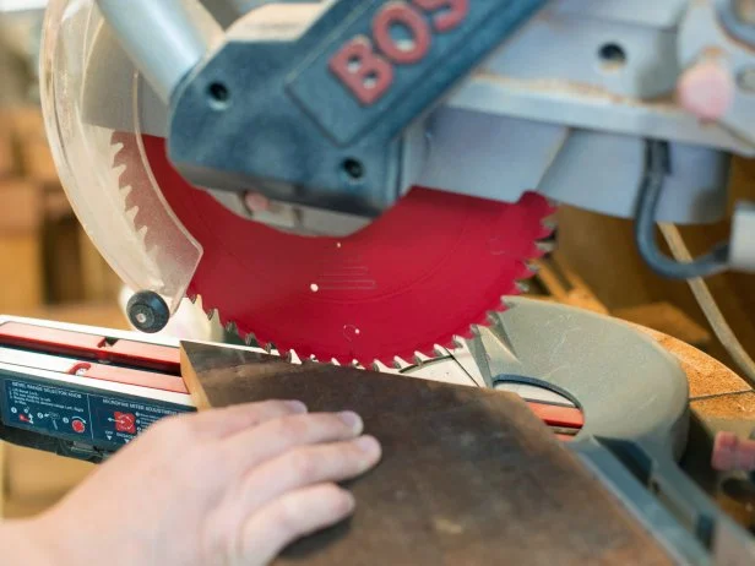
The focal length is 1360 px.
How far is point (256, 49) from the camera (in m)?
0.655
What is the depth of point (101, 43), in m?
0.756
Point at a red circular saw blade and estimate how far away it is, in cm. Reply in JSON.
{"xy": [358, 268], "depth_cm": 78.8}
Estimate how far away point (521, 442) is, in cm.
74.1
